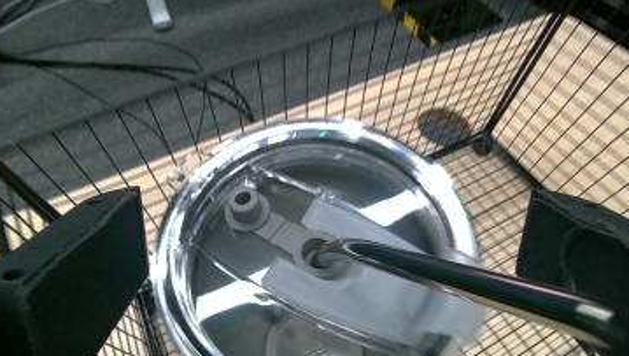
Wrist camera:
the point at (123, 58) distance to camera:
1.350 metres
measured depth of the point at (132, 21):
1.472 metres
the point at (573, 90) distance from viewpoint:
0.395 metres
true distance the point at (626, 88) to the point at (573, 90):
0.055 metres
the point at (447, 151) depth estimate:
0.337 metres
